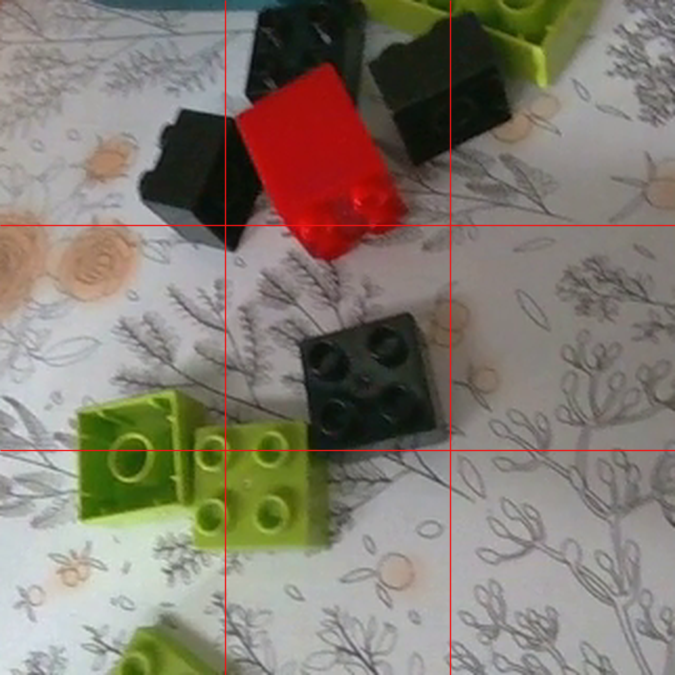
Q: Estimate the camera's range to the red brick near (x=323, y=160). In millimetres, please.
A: ~221 millimetres.
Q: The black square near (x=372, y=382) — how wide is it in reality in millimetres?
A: ~32 millimetres.
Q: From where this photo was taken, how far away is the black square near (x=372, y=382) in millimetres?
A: ~208 millimetres.
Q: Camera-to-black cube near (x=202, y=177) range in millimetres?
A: ~233 millimetres.
